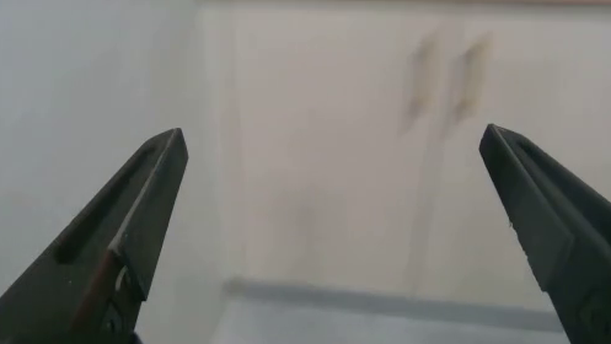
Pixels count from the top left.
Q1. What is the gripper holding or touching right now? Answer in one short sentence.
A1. The gripper isn't holding or touching anything.

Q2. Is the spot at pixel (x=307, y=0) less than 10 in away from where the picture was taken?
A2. no

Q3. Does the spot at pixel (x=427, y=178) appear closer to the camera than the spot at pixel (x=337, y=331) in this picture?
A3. yes

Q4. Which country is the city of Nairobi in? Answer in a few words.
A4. Nairobi is in Kenya.

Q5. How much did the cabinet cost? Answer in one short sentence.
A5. The photo can't show what the cabinet cost.

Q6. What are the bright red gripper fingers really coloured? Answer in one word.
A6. Black

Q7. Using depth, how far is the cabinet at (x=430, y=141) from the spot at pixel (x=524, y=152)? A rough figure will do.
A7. roughly 27 in

